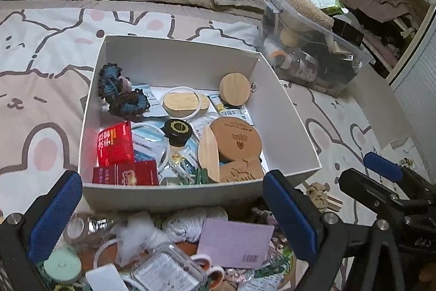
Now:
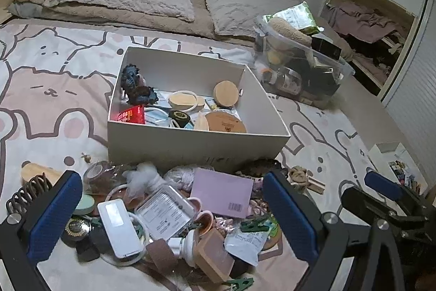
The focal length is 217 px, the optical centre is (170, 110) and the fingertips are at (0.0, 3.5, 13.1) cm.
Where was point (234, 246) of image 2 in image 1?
out of view
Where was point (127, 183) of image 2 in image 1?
[118, 240]
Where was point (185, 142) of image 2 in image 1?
[191, 195]
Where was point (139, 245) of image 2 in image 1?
out of view
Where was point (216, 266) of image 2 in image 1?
out of view
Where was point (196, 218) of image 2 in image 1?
[205, 280]
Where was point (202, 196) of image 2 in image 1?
[211, 251]
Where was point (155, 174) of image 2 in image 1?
[151, 231]
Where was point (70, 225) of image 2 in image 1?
out of view
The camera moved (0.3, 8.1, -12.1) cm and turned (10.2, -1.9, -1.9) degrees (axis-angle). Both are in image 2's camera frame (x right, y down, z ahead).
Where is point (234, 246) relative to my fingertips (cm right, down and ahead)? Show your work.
Same point in image 1: out of view, so can't triangulate
Estimated depth ≈ 26.1 cm
Right of the camera ≈ 9.4 cm
Down from the camera ≈ 19.9 cm
From the fingertips = (right, down, depth) - fingertips = (9.4, 19.9, 26.1) - (0.0, 3.5, 13.1) = (9.4, 16.4, 13.0) cm
Would closing now pinch that exact spot? no
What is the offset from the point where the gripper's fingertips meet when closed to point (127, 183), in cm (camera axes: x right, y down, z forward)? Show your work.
Same point in image 1: (118, 240)
Lens distortion: too large to triangulate
Estimated depth ≈ 30.1 cm
Right of the camera ≈ -6.3 cm
Down from the camera ≈ 10.8 cm
From the fingertips = (right, down, depth) - fingertips = (-6.3, 10.8, 30.1) - (0.0, 3.5, 13.1) = (-6.3, 7.3, 17.0) cm
Would closing now pinch that exact spot? no
